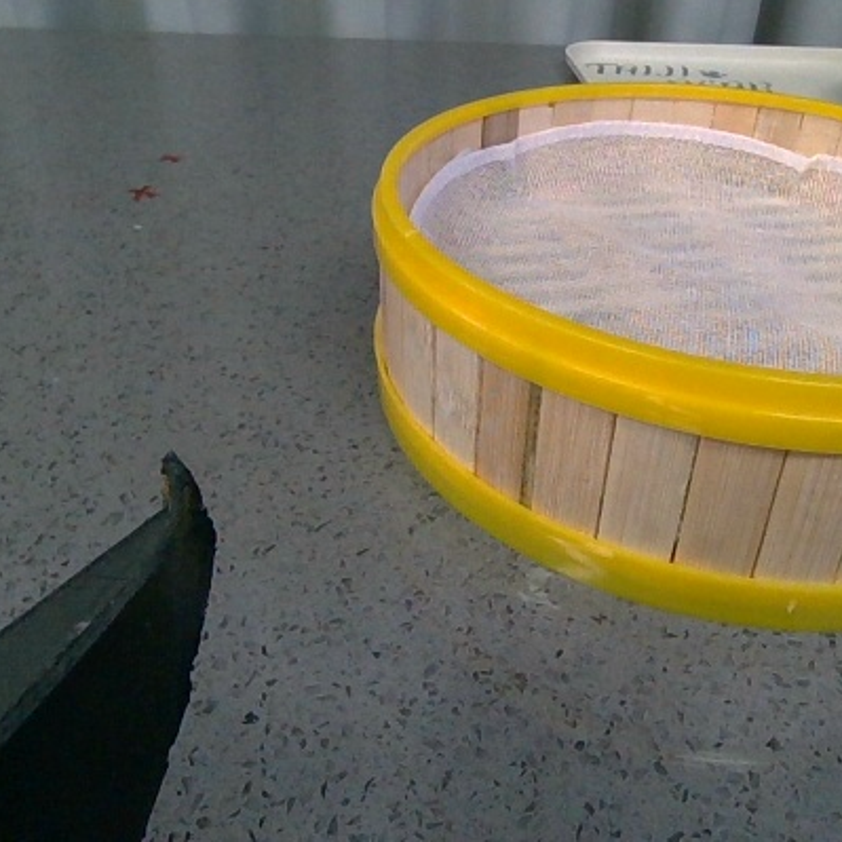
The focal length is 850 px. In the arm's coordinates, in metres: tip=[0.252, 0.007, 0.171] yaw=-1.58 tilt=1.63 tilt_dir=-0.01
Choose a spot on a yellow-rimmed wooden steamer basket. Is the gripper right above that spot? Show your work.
Yellow-rimmed wooden steamer basket: pixel (684, 482)
Spot straight below the gripper: below the image
Offset right in the image ≈ 0.036 m
Offset up in the image ≈ 0.066 m
Image right, in the arm's axes = (cos(yaw), sin(yaw)) = (cos(-1.58), sin(-1.58)) = (-0.009, -1.000)
Image up, in the arm's axes = (-sin(yaw), cos(yaw)) = (1.000, -0.009)
Move = offset right × image right + offset up × image up = 0.036 × (-0.009, -1.000) + 0.066 × (1.000, -0.009) = (0.066, -0.037) m
New position = tip + move = (0.252, 0.007) + (0.066, -0.037) = (0.318, -0.030) m
Distance to move = √(0.066² + (-0.037)²) = 0.076 m
Lined up (within 0.02 m)? 0.076 ≥ 0.02, so no
